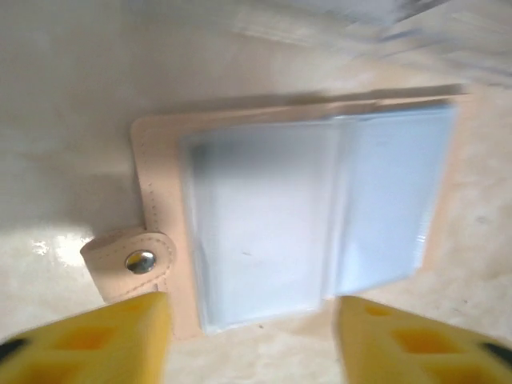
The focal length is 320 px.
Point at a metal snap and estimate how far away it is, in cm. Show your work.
Pixel: (141, 262)
Opposite edges: (125, 262), (155, 262)
Size in the image = 155 - 125 = 30 px
Real size: about 1.1 cm
Distance = focal length * real size / size in the image = 320 * 1.1 / 30 = 11.7 cm
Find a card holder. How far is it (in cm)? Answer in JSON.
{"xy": [206, 251], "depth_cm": 12.9}
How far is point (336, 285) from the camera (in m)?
0.162
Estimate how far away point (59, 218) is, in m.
0.109
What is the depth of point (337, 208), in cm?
14.2
